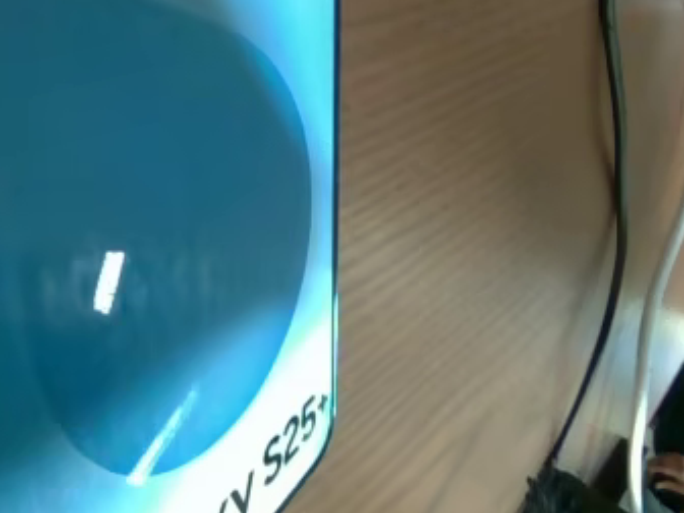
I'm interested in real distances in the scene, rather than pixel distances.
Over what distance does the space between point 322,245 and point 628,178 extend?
0.815 ft

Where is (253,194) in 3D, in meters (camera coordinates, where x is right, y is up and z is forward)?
(-0.013, 0.009, 0.094)

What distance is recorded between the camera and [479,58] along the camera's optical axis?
164mm

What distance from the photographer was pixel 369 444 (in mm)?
173

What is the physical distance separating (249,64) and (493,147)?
11.2cm

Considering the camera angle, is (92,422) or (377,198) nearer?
(92,422)

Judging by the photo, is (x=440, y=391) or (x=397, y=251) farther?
(x=440, y=391)

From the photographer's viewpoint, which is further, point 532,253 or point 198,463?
point 532,253

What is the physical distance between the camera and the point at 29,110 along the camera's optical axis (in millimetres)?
63

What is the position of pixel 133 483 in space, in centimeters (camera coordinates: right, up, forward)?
(-2.7, -3.0, 8.4)

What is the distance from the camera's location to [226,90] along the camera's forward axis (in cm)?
8.5

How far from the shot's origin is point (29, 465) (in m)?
0.070

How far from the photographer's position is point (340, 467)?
162 mm

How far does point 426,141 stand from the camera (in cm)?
15.4

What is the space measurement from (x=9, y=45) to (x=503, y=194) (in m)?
0.161

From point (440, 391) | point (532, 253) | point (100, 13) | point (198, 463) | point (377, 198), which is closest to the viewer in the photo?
point (100, 13)

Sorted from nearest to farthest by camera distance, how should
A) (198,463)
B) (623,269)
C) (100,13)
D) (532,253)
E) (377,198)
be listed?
(100,13)
(198,463)
(377,198)
(532,253)
(623,269)

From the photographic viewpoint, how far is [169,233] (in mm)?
82

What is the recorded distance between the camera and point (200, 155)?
0.275 feet

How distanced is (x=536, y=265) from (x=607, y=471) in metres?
0.322

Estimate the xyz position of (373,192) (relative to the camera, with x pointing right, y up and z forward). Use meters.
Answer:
(0.006, 0.013, 0.141)

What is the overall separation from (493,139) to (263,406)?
0.363 feet

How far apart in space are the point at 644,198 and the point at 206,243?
12.70 inches
